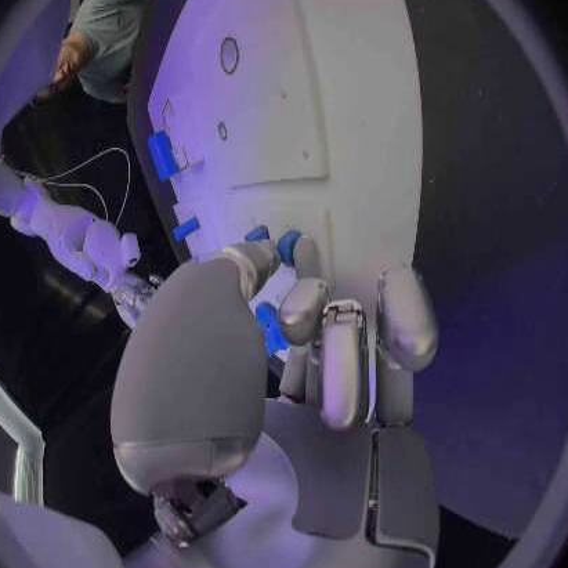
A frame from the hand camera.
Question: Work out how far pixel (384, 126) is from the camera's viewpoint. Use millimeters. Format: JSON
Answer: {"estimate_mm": 68}

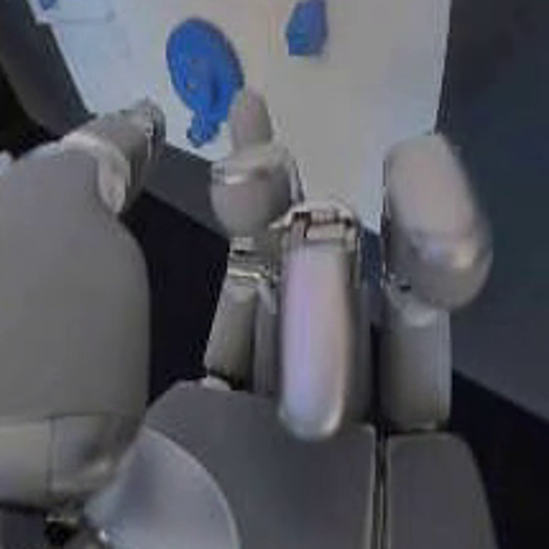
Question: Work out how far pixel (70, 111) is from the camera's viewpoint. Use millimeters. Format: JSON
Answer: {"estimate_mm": 380}

